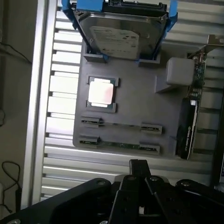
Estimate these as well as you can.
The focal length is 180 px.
Prompt: The square processor chip at (101, 92) further away than the expansion card at (189, 116)? Write 1 for yes and 0 for no.
Response: 1

Prompt: Which is the more faraway one, the hard drive at (116, 35) or the grey holder tray at (128, 109)? Answer in a sentence.
Response: Of the hard drive at (116, 35) and the grey holder tray at (128, 109), the one sitting further away is the grey holder tray.

Prompt: Quick one: depth of the slatted metal worktop at (62, 158)? [inches] Answer in a sentence.
Response: The photo places the slatted metal worktop at (62, 158) at a depth of 14.4 inches.

Prompt: Say how far the hard drive at (116, 35) is from the square processor chip at (101, 92). [inches] Answer in a sentence.
Response: In the real scene, the hard drive at (116, 35) and the square processor chip at (101, 92) are separated by 4.6 inches, point to point.

Prompt: how much further back is the spot at (87, 93) compared to the spot at (184, 111)
[inches] Answer in a sentence.
Response: The distance from the camera to the spot at (87, 93) minus the distance to the spot at (184, 111) comes out to 2.6 inches.

Prompt: distance from camera to the ram at (118, 144)? [inches] Answer in a sentence.
Response: The scene depth at the ram at (118, 144) is 13.6 inches.

Prompt: The grey holder tray at (128, 109) to the ram at (118, 144), how far? [inches] Answer in a sentence.
Response: Measured in 3D, the distance from the grey holder tray at (128, 109) to the ram at (118, 144) is 2.7 inches.

